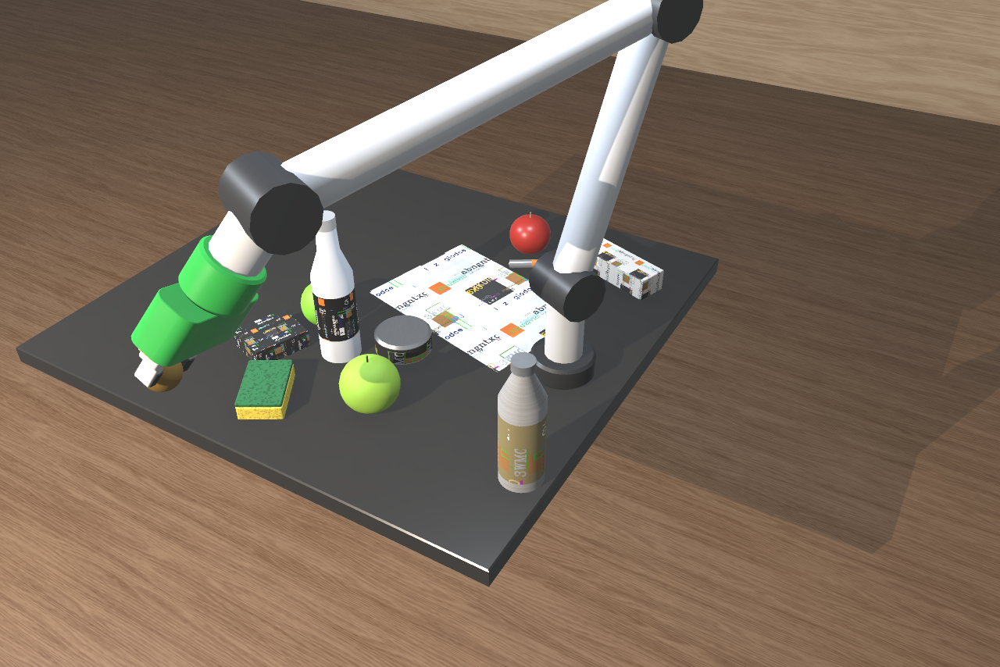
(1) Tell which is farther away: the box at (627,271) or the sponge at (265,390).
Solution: the box
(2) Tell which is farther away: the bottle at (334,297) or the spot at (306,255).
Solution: the spot at (306,255)
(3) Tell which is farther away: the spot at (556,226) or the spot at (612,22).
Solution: the spot at (556,226)
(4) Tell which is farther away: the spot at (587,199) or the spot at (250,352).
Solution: the spot at (250,352)
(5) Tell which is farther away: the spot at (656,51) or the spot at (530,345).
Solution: the spot at (530,345)
